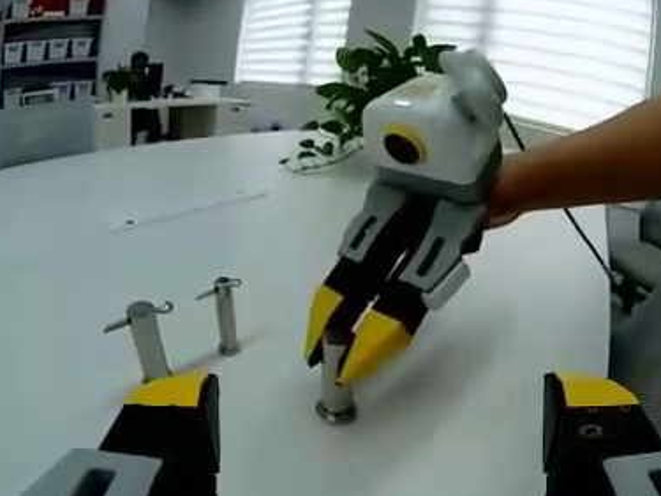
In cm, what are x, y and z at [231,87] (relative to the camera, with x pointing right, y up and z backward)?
(-124.0, 190.1, -409.9)

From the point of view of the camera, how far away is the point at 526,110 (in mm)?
2056

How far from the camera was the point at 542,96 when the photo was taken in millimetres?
1954

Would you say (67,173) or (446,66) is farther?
(67,173)

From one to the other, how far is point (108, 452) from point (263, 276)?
33.3 cm

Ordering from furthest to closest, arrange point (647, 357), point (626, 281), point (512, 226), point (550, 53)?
point (550, 53) → point (626, 281) → point (512, 226) → point (647, 357)

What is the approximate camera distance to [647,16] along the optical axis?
1294 millimetres

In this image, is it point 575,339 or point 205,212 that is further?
point 205,212

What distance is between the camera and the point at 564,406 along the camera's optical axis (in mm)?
80

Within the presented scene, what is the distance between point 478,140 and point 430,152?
2.9 cm

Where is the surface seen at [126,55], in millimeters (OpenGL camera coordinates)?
(-2956, 2555, -4119)

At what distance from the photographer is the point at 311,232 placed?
20.52 inches

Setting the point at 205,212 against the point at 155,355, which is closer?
the point at 155,355

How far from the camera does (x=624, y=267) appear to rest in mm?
1104

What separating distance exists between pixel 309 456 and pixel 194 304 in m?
0.190

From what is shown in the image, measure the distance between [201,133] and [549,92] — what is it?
2.900m

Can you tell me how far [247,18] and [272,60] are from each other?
806 millimetres

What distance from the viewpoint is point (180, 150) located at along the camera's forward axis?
3.169 ft

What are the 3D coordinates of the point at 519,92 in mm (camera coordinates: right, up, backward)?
(1220, 1007, -2051)

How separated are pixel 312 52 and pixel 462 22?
1530mm

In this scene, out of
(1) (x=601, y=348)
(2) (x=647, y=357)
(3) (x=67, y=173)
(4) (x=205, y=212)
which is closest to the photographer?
(2) (x=647, y=357)

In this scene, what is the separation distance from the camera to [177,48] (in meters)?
4.741

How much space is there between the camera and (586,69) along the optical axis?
1.703 metres
